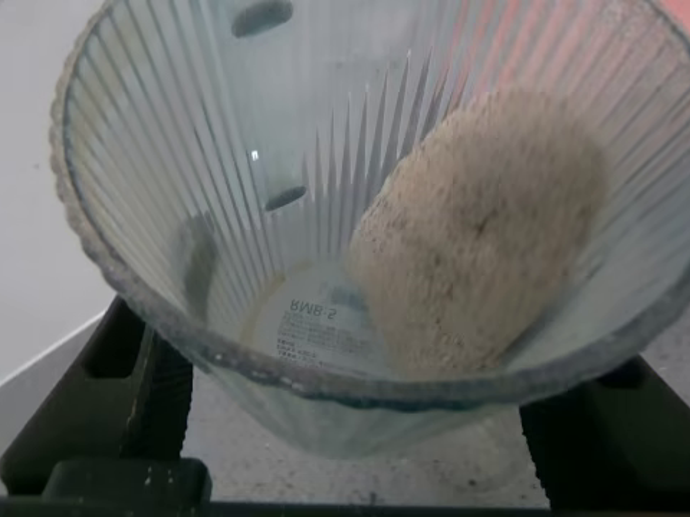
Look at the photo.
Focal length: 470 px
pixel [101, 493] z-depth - 56 mm.
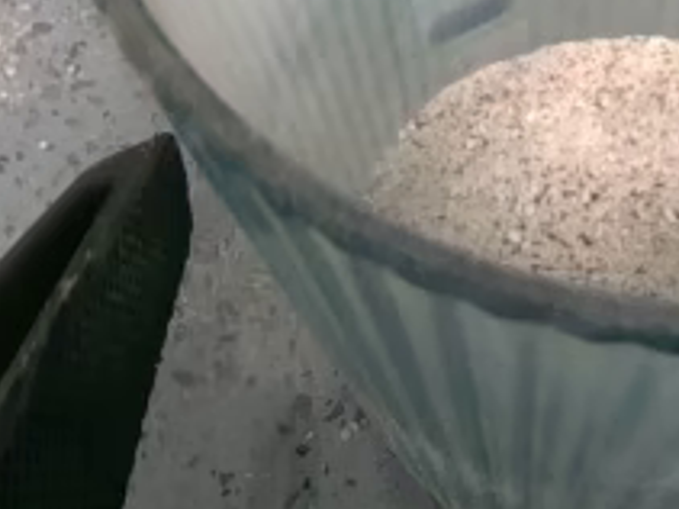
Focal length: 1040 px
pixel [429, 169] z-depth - 161 mm.
